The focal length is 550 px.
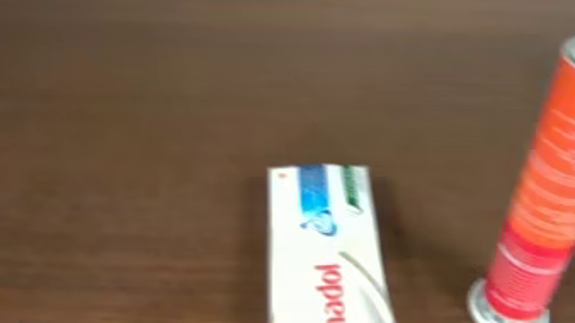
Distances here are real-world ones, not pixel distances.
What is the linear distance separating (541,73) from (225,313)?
11.63 inches

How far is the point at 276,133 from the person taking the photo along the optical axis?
35.5 cm

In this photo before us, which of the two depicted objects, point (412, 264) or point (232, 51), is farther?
point (232, 51)

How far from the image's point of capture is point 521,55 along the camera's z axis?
0.423m

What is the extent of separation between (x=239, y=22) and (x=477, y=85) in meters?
0.203

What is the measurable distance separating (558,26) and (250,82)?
0.271 metres

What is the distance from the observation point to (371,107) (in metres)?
0.374

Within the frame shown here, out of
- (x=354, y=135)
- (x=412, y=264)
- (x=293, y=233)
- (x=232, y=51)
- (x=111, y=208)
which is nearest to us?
(x=293, y=233)

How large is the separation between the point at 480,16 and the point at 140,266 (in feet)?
1.174

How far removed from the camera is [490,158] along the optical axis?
33.2 cm

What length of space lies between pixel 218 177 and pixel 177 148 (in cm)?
3.8

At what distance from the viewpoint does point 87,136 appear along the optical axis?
1.168ft

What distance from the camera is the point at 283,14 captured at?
47.7 centimetres

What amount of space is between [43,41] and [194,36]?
0.391ft

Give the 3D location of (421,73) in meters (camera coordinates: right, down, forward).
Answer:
(0.099, -0.065, 0.404)

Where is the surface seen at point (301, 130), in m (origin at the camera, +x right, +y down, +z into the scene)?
(0.010, -0.020, 0.358)

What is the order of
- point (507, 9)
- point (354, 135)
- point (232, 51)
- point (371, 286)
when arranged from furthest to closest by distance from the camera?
point (507, 9) > point (232, 51) > point (354, 135) > point (371, 286)

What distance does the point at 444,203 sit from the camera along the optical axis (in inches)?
12.04

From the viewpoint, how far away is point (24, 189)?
1.054 feet

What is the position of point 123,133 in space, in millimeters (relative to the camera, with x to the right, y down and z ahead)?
(-104, -18, 358)

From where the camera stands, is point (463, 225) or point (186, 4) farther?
point (186, 4)

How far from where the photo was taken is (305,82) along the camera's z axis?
1.309 feet

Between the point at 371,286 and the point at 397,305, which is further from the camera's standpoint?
the point at 397,305
